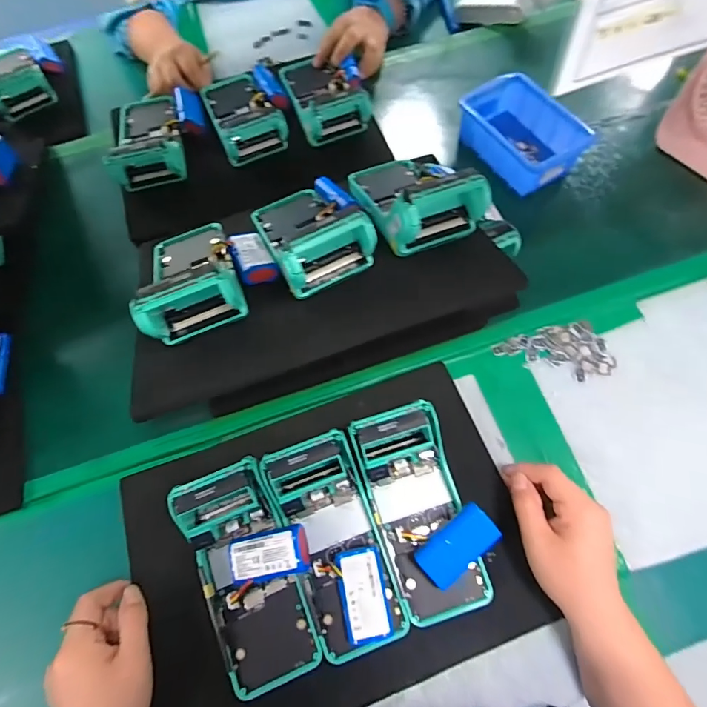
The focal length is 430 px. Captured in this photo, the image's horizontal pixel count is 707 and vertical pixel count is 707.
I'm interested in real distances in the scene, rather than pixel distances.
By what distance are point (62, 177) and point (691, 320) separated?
82.4 centimetres

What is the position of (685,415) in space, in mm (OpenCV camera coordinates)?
(339, 63, 435)

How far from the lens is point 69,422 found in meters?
0.448

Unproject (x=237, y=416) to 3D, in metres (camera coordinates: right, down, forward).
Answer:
(-0.121, 0.065, 0.443)

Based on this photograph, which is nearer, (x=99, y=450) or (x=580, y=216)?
(x=99, y=450)

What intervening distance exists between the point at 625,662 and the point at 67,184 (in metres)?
0.818

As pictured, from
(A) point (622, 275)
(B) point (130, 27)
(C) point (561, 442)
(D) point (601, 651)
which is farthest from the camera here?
(B) point (130, 27)

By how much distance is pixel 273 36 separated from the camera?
707 mm

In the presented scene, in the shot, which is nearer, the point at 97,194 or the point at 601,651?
the point at 601,651

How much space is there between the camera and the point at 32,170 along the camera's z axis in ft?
1.822

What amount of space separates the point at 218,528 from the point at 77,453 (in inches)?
7.30

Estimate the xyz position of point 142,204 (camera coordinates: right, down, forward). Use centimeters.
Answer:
(-27.1, -19.2, 54.7)

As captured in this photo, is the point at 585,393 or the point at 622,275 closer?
the point at 585,393

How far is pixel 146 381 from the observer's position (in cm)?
35.5

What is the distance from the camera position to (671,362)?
0.451 meters

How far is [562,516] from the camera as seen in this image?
0.335 meters

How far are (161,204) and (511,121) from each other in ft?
1.610

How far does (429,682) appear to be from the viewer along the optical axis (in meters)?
0.351

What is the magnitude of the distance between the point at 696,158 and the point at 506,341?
1.170 ft

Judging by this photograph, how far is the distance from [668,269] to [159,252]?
22.24 inches

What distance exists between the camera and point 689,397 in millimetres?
437

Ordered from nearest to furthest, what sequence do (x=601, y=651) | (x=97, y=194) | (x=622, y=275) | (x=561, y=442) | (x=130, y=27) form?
(x=601, y=651) < (x=561, y=442) < (x=622, y=275) < (x=97, y=194) < (x=130, y=27)

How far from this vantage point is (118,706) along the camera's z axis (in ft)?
1.033
